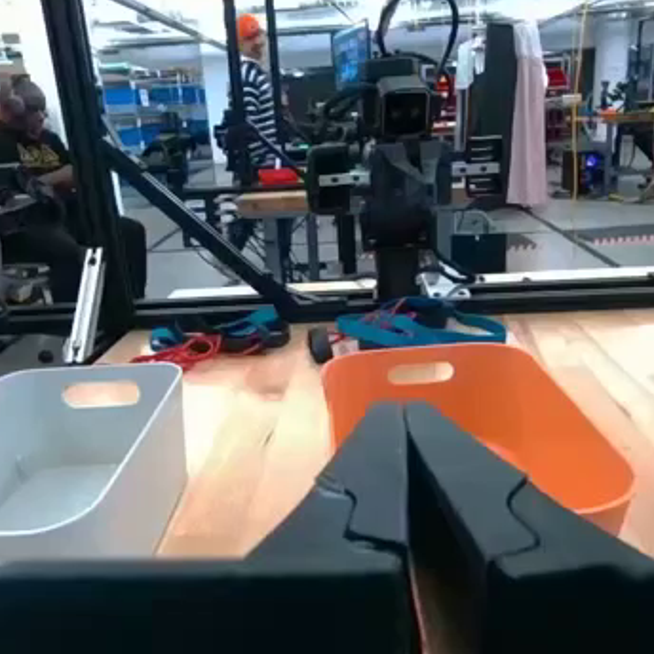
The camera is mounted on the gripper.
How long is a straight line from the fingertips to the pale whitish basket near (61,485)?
About 40.5cm

